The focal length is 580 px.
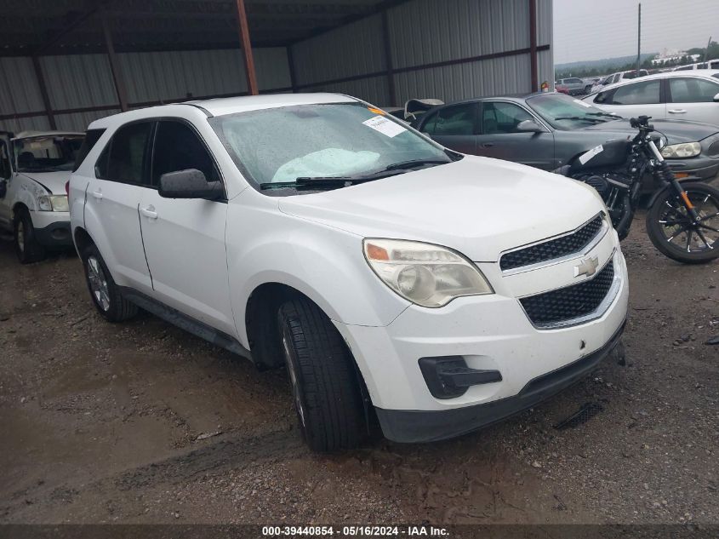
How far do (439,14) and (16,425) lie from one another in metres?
13.2

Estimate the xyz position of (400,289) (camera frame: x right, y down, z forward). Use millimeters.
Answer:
(163, 81, 2324)

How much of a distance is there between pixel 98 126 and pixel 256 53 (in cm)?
1613

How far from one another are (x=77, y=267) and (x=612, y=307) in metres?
6.58

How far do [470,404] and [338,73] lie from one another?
56.7ft

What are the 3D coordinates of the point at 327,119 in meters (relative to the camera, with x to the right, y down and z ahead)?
(-0.20, -0.93, 3.61)

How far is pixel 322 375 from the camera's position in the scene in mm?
2590

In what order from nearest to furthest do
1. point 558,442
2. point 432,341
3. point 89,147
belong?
point 432,341 < point 558,442 < point 89,147

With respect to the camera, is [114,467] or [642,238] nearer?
[114,467]

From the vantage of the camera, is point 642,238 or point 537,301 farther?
point 642,238

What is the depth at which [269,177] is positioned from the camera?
10.1ft

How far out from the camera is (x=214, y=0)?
11102 millimetres

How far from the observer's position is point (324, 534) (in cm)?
238

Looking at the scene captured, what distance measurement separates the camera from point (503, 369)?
2305 millimetres

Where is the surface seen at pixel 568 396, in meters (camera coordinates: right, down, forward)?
(1.14, 0.69, 3.18)

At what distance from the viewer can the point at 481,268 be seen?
233cm

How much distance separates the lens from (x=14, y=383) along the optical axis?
4145mm

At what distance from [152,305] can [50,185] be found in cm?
424

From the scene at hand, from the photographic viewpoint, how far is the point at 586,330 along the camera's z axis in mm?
2508

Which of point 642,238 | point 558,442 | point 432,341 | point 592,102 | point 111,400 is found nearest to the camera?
point 432,341

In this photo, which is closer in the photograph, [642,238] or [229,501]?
[229,501]

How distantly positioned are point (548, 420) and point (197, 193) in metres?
2.16

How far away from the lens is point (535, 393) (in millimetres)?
2410
